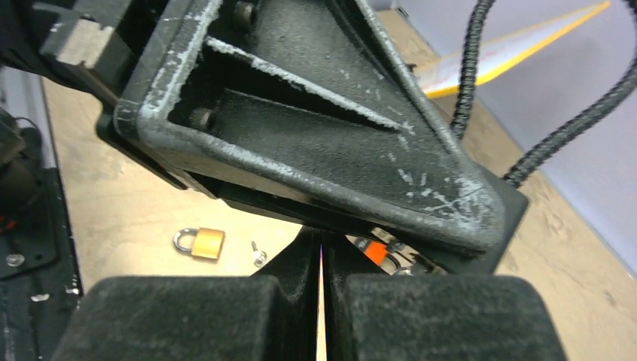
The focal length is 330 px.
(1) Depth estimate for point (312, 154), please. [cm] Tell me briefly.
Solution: The camera sees point (312, 154) at a depth of 7.8 cm.
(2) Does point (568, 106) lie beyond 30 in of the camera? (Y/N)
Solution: N
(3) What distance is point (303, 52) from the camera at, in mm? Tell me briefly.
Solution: The z-distance from the camera to point (303, 52) is 84 mm.
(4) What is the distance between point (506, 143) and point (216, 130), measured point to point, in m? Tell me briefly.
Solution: A straight line from point (506, 143) to point (216, 130) would be 0.651 m long.
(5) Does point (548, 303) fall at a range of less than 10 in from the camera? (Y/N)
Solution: N
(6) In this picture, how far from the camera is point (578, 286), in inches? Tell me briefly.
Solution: From the viewpoint of this photo, point (578, 286) is 18.9 in away.
